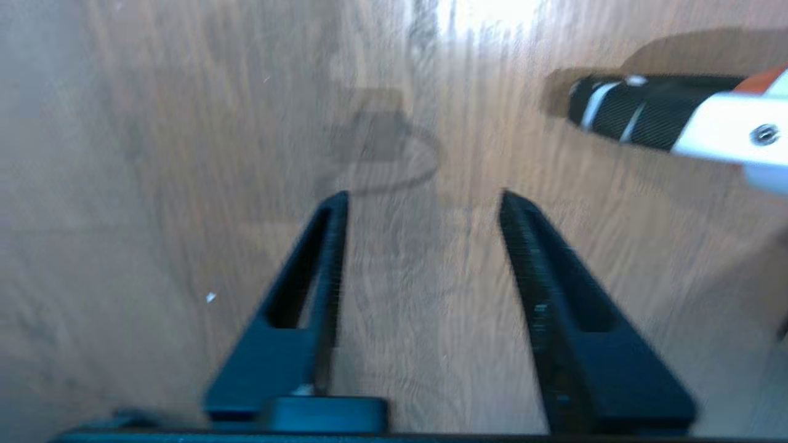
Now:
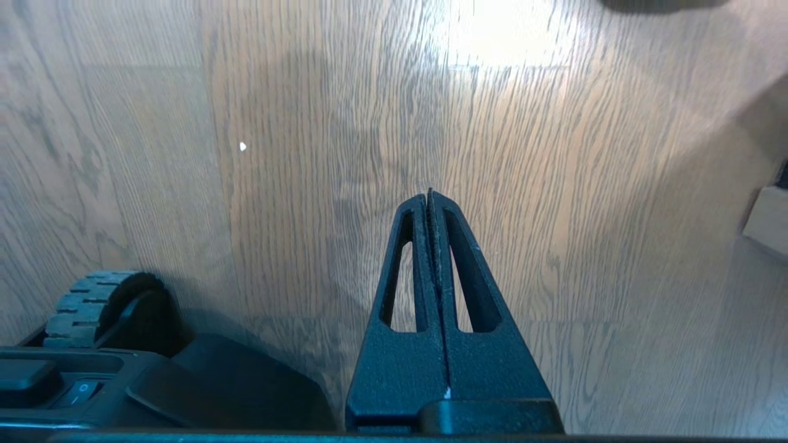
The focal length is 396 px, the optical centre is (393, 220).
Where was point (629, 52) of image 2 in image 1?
[651, 181]
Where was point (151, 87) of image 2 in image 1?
[97, 247]
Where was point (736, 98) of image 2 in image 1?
[776, 220]
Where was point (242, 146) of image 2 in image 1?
[210, 296]
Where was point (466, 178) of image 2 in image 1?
[466, 312]
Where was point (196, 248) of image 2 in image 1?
[176, 387]
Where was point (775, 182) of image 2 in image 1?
out of view
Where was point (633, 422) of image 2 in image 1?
out of view
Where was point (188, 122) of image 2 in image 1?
[145, 278]
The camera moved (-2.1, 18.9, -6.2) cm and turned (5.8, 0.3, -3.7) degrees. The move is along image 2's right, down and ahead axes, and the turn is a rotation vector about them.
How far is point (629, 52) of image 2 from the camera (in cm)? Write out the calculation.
Same point in image 1: (651, 181)
Lens distortion: small
Without the rotation = (651, 181) rotated by (-5.8, -0.3, 3.7) degrees = (648, 238)
Disparity in y = 238 − 52 = 186 px
Pixels from centre = 238 − 220 = 18 px
Depth = (focal length × move down − pixels from centre × move ahead) ÷ disparity = (396 × 18.9 − 18 × (-6.2)) ÷ 186 = (7484.4 − (-111.6)) ÷ 186 = 7596 ÷ 186 = 40.8 cm
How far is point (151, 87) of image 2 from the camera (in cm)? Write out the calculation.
Same point in image 1: (97, 247)
Lens distortion: small
Without the rotation = (97, 247) rotated by (-5.8, -0.3, 3.7) degrees = (88, 268)
Disparity in y = 268 − 87 = 181 px
Pixels from centre = 268 − 220 = 48 px
Depth = (focal length × move down − pixels from centre × move ahead) ÷ disparity = (396 × 18.9 − 48 × (-6.2)) ÷ 181 = (7484.4 − (-297.6)) ÷ 181 = 7782 ÷ 181 = 43.0 cm
